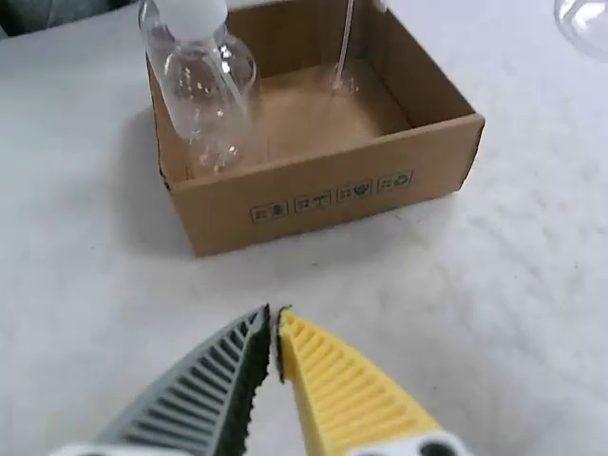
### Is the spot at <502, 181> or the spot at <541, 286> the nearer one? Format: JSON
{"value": "spot at <541, 286>"}

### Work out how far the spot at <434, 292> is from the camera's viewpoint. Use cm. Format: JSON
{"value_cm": 22.2}

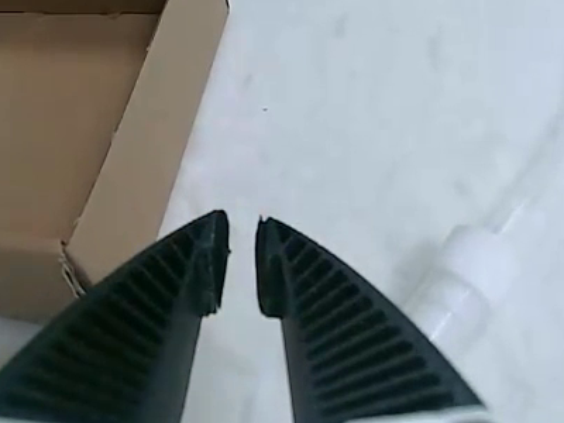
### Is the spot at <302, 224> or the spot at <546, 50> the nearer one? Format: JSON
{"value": "spot at <302, 224>"}

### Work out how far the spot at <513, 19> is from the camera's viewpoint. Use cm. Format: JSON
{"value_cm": 27.7}

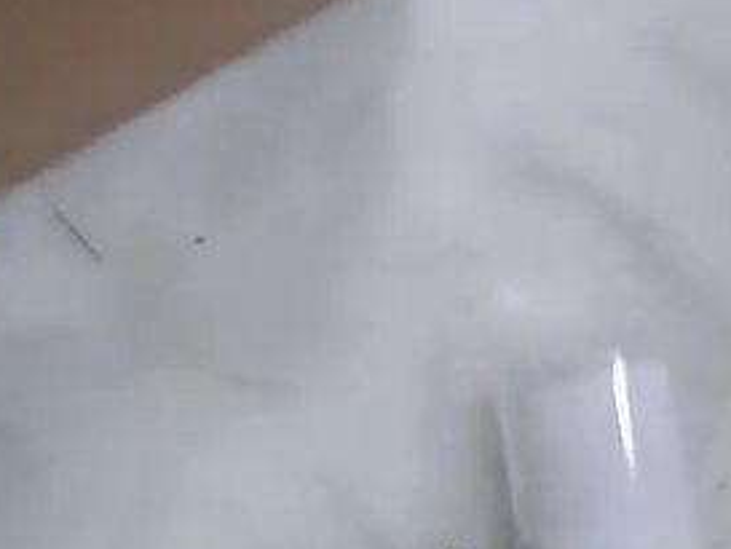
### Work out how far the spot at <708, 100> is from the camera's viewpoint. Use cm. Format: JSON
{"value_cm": 12.4}

